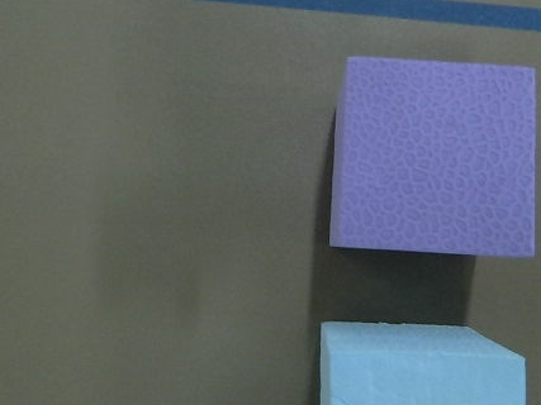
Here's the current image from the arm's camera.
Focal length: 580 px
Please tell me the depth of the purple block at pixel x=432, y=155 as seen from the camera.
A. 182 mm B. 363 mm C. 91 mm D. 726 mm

A. 182 mm

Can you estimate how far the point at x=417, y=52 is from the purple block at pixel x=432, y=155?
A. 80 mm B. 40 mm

A. 80 mm

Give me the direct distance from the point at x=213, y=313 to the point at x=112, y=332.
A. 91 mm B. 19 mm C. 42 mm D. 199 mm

C. 42 mm

